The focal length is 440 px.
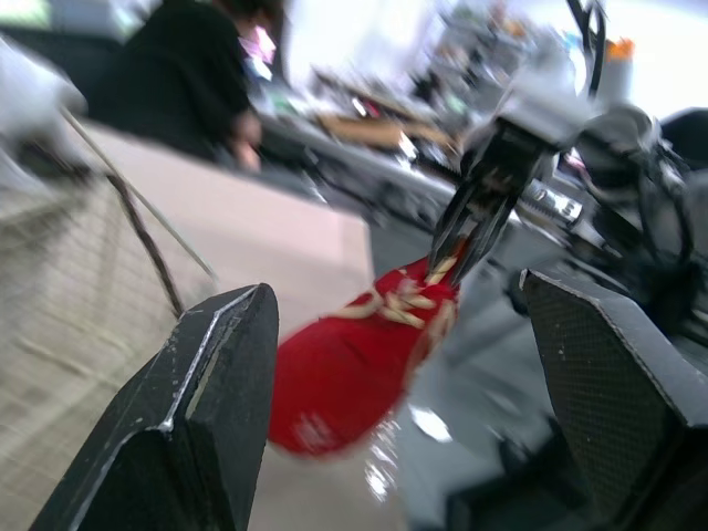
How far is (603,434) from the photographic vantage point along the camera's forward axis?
0.071 m

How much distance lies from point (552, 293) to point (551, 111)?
0.184 meters

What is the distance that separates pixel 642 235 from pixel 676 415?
27.4cm

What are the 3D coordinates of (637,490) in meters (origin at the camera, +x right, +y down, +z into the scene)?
(0.041, 0.033, 0.063)

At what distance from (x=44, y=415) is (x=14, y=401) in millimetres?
19

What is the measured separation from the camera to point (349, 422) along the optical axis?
20.7cm

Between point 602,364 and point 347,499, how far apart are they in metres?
0.244

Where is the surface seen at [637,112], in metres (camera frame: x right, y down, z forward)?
(0.168, -0.091, 0.261)

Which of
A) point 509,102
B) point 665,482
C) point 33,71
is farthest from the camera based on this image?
point 509,102

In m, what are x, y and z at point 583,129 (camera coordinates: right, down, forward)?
(0.132, -0.078, 0.255)

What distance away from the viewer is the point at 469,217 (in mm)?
264

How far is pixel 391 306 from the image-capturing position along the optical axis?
0.768ft

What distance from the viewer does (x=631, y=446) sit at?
2.53 inches

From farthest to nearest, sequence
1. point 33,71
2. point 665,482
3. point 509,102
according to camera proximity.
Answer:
point 509,102, point 33,71, point 665,482

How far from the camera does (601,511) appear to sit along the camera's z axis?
7.1 centimetres

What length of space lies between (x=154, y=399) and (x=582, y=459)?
0.072 meters

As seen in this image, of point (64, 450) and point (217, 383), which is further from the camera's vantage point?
point (64, 450)

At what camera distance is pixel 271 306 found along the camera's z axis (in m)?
0.093

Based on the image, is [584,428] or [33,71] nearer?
[584,428]

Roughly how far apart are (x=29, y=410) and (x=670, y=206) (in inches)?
15.85

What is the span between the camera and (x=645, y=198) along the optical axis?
0.277 meters

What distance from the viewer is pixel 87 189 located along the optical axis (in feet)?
0.694

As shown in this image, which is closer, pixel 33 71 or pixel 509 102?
pixel 33 71
